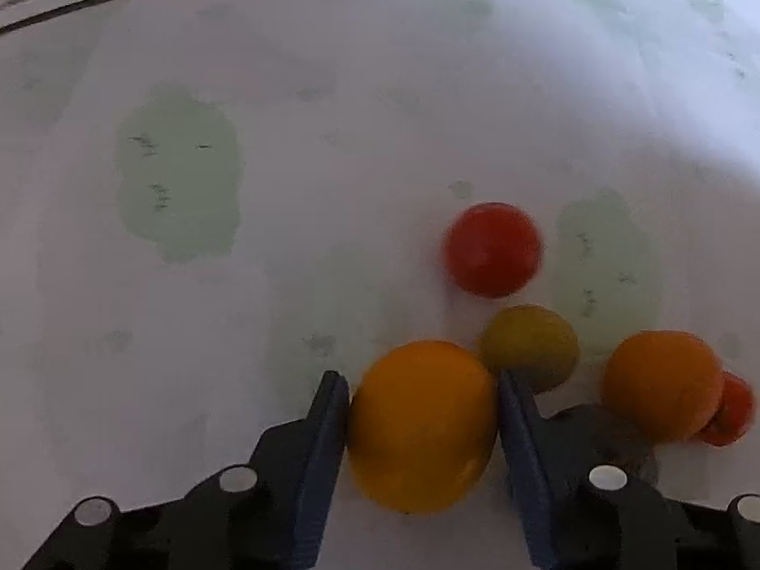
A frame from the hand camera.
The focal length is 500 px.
**Question:** Which is safer from a crop that removes the bottom part of the photo, the small greenish-yellow fruit seen at (530, 346) or the red tomato seen at (493, 248)?
A) the red tomato B) the small greenish-yellow fruit
**Answer:** A

**Question:** Moving the small greenish-yellow fruit seen at (530, 346) which way, left or right, would make it less off-centre in the picture?
A) left B) right
**Answer:** A

**Question:** If you counted objects on each side of the photo's vertical midline, which side's count, right or left, would leave out the small greenish-yellow fruit seen at (530, 346)?
A) right B) left
**Answer:** B

